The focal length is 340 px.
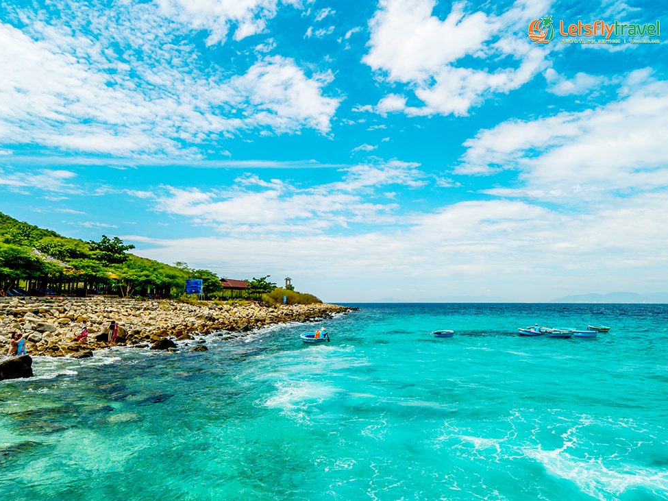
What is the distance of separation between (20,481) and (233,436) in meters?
5.68

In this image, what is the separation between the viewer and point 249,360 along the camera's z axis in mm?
25592

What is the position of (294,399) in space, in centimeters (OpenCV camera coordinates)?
(-194, 748, 1685)

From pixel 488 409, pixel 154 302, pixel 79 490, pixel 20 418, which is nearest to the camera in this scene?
pixel 79 490

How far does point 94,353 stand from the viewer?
79.1 feet

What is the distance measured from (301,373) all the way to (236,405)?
23.9ft

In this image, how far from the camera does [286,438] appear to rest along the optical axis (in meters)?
12.3

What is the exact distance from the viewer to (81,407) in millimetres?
14000

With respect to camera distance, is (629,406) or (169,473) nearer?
(169,473)

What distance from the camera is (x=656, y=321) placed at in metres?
74.6

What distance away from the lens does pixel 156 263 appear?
71118mm

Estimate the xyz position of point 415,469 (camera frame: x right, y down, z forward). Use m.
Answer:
(2.52, 6.79, 10.40)

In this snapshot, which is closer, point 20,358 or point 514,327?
point 20,358

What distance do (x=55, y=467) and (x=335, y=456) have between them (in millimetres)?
8080

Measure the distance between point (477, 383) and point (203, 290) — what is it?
6715 cm

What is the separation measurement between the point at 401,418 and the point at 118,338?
24877 mm

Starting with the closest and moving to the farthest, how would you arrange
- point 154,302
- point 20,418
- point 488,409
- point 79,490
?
point 79,490, point 20,418, point 488,409, point 154,302

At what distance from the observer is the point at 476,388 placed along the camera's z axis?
63.1ft

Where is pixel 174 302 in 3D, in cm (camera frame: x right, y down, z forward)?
(-2719, 898, 5790)

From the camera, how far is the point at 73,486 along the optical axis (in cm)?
885

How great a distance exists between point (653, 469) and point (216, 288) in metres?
78.1

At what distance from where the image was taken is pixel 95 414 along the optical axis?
13387 millimetres

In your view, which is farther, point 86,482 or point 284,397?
point 284,397
